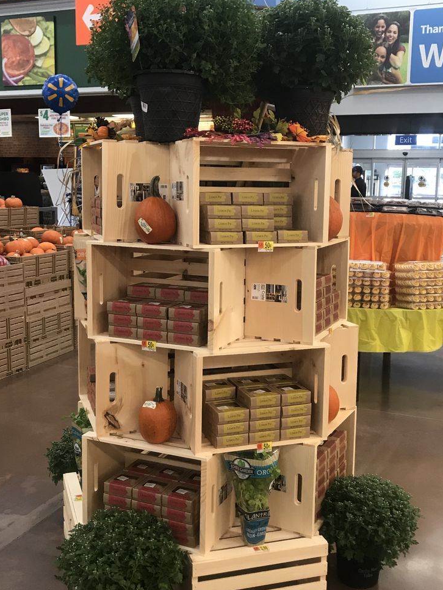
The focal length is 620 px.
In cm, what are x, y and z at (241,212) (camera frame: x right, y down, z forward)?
(8, -34, 252)

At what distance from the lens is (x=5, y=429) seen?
4.57 m

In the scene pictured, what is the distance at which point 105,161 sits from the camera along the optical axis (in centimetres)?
254

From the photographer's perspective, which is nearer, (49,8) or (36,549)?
(36,549)

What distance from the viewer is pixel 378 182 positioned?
10231mm

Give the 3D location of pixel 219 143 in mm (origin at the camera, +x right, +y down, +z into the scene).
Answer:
(-6, -586, 2401)

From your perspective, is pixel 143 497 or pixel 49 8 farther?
pixel 49 8

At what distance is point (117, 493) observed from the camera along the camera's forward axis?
2687mm

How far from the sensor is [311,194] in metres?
2.63

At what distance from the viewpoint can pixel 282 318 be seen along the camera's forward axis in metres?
2.66

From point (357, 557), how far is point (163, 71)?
7.15 feet

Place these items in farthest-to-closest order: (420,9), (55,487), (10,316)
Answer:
(420,9)
(10,316)
(55,487)

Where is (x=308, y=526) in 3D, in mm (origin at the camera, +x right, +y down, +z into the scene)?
(372, 988, 2662)

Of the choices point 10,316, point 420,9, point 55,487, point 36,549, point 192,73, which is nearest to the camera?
point 192,73

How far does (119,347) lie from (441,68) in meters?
6.46

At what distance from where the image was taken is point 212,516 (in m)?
2.52

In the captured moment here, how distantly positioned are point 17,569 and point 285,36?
2686mm

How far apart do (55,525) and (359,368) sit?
3.51m

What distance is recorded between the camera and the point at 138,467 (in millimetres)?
2892

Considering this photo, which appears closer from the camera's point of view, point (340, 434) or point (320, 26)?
point (320, 26)

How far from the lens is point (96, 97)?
28.1 ft

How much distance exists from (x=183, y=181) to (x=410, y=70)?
6136 mm

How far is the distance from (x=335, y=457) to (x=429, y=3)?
21.0ft
